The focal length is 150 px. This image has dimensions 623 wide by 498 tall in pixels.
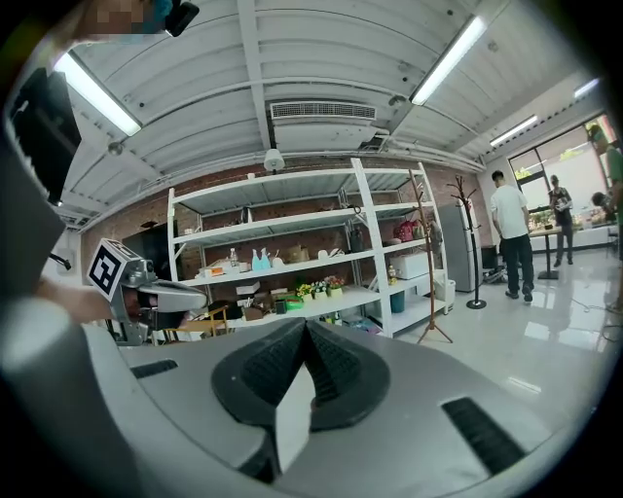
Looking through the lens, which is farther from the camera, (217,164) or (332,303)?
(217,164)

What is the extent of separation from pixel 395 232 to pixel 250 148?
2.388 m

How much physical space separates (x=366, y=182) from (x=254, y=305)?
1585 millimetres

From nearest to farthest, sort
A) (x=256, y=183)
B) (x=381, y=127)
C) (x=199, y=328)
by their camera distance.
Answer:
(x=199, y=328) → (x=256, y=183) → (x=381, y=127)

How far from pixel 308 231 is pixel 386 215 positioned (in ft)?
3.763

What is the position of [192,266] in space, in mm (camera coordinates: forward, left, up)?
(1717, 1601, -246)

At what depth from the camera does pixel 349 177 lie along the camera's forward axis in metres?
1.516

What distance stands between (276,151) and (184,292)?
158.5 cm

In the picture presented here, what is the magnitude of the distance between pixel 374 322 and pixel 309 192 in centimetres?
183.3

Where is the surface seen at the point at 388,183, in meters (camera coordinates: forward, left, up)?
(1.781, -1.108, 0.909)

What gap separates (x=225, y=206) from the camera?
5.479 feet

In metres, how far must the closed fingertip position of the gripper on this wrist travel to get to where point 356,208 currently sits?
1.357

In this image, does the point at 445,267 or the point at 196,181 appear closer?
the point at 445,267

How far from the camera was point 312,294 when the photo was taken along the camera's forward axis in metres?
1.553

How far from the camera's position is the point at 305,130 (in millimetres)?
1480

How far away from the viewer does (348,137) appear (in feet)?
5.478

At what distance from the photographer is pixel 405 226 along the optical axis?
156.9 cm

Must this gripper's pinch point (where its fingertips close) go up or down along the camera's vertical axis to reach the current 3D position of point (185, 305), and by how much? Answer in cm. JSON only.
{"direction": "down", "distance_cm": 3.4}

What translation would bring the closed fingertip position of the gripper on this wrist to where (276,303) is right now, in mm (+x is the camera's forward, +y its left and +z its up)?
(1116, 266, -425)

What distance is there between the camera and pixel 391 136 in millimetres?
1715

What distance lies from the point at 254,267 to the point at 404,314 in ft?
5.761

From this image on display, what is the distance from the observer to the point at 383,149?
190.2 cm

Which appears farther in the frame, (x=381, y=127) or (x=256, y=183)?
(x=381, y=127)

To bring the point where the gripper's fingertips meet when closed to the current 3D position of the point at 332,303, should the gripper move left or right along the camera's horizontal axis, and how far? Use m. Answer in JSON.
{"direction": "right", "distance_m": 0.231}

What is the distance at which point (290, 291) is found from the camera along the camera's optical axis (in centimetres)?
171.9

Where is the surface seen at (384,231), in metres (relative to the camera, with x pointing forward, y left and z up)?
(2.028, -1.134, 0.255)

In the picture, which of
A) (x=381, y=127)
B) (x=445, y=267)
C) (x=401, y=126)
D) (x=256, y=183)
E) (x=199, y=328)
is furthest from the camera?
(x=381, y=127)
